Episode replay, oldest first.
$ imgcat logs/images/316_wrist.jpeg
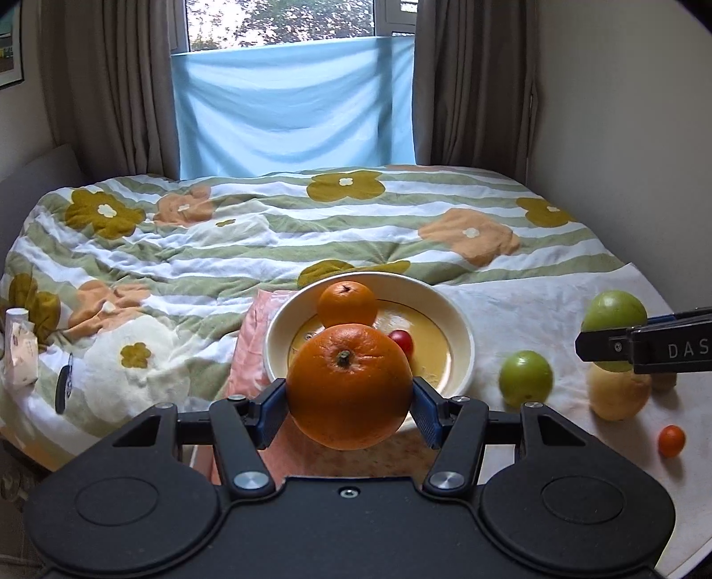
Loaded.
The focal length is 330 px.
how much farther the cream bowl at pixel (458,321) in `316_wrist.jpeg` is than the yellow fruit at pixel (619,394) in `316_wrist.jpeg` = 10.3cm
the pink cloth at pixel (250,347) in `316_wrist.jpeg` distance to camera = 33.0cm
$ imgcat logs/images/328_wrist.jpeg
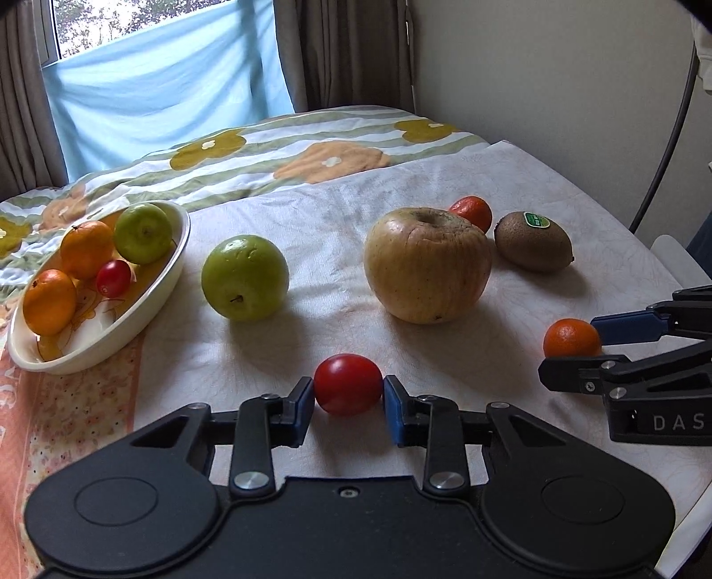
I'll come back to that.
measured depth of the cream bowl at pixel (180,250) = 20.9cm
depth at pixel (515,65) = 70.4cm
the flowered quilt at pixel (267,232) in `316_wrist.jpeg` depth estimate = 89.7cm
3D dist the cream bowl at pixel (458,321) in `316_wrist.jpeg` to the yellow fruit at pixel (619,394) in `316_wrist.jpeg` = 18.3cm
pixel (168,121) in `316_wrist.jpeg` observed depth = 115.6cm
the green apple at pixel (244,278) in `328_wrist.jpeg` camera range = 17.9cm
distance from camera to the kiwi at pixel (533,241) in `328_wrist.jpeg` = 20.7cm
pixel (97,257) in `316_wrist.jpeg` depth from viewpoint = 77.6cm
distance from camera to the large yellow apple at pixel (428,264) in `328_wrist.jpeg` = 15.8cm
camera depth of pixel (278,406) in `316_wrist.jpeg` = 12.2cm
